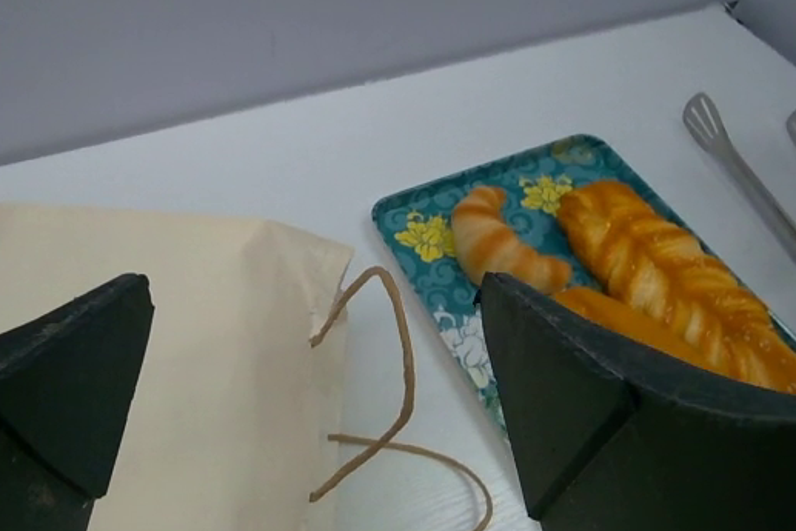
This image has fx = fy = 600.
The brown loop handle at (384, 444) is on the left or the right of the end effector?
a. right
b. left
a

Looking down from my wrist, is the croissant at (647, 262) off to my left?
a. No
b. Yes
a

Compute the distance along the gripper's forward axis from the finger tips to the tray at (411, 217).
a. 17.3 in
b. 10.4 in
b

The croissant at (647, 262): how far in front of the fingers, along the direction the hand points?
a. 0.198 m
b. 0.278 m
a

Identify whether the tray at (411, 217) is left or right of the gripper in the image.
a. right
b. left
a

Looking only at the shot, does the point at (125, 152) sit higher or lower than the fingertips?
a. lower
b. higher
b

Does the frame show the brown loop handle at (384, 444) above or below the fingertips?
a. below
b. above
a

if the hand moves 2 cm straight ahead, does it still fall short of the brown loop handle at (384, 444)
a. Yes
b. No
a

